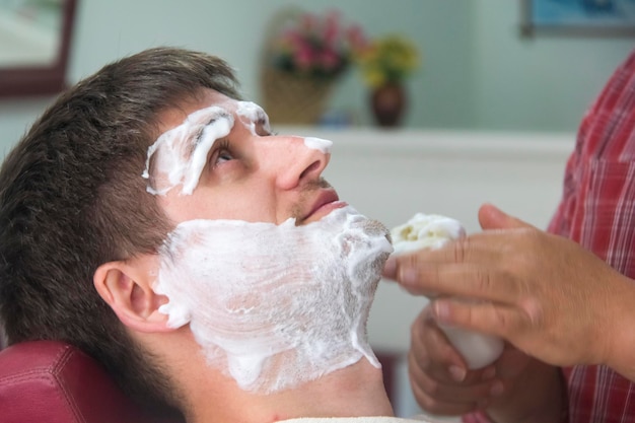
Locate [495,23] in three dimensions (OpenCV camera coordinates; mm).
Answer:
(906, -955, 4066)

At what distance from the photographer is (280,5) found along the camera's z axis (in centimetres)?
374

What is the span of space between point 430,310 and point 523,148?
74.1 inches

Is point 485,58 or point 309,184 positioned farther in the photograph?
point 485,58

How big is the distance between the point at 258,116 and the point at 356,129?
244 centimetres

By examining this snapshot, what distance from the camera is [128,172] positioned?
1.15m

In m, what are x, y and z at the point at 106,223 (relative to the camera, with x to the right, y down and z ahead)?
(-0.30, 0.02, 1.15)

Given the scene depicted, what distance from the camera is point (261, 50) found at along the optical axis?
11.8 feet

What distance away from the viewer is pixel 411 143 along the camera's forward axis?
3.22 metres

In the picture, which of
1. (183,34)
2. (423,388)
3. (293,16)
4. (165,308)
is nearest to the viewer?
(165,308)

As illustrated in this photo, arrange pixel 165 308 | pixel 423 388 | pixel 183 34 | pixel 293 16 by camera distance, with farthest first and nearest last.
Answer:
pixel 293 16 > pixel 183 34 > pixel 423 388 > pixel 165 308

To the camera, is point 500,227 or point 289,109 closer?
point 500,227

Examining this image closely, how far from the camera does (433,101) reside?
13.8 ft

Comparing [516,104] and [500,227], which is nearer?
[500,227]

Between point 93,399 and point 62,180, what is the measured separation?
32 centimetres

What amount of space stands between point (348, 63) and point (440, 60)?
31.5 inches

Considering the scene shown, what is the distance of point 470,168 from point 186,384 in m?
2.15

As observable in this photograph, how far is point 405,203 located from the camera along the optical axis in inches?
126

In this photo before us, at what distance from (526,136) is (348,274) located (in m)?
2.18

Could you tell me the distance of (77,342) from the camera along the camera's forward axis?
3.96 feet

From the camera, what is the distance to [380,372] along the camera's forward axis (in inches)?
46.3

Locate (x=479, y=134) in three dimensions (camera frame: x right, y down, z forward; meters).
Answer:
(0.65, -0.31, 3.22)

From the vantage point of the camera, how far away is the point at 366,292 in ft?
3.75
